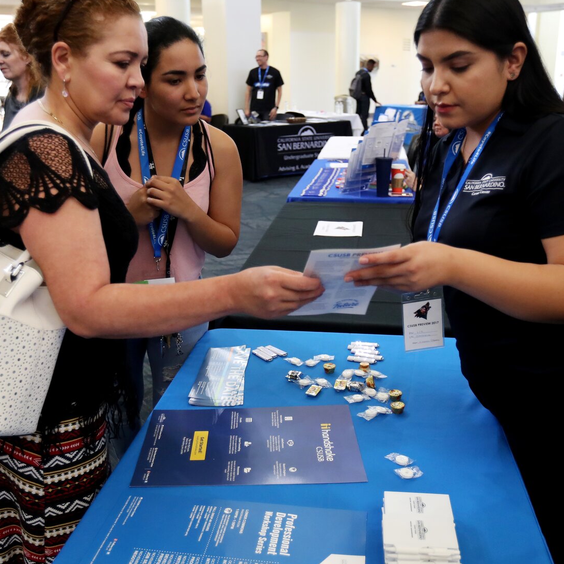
The estimated depth of the blue csusb lanyard at 149,171 from the camera is 1.6 meters.
